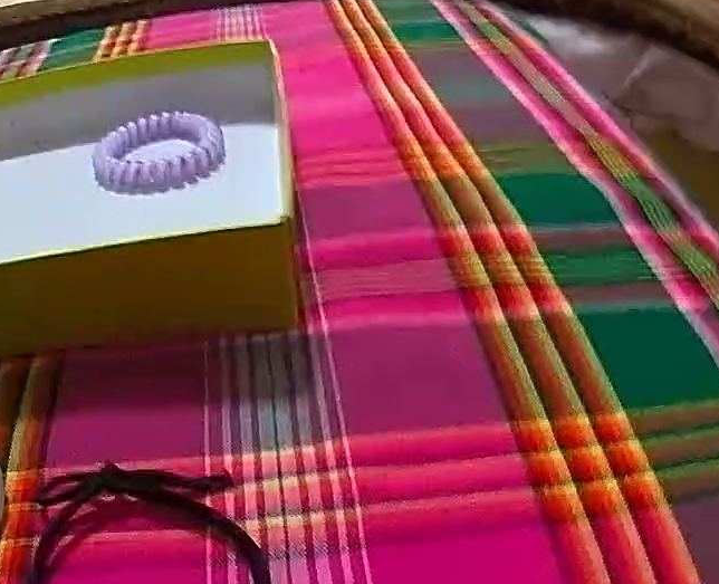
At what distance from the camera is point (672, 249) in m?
0.217

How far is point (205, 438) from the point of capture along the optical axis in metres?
0.154

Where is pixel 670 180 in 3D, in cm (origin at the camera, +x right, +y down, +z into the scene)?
(12.4, -4.9, 25.4)

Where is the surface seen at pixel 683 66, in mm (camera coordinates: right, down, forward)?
(304, -223, 571)

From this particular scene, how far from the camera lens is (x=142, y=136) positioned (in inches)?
10.56

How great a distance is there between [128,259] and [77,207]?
91 mm

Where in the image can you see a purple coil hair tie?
(160, 144)

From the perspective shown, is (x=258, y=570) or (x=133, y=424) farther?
(x=133, y=424)

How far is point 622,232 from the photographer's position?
0.728ft

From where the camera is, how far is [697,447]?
6.03 inches

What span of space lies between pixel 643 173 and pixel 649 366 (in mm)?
111

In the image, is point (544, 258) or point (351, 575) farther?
point (544, 258)

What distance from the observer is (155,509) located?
0.138 m

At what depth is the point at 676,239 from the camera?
22.2 cm

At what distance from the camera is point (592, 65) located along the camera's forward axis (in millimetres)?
565

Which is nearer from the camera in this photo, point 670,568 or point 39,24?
point 670,568

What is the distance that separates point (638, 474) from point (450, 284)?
7.7 cm

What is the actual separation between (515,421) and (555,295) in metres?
0.051
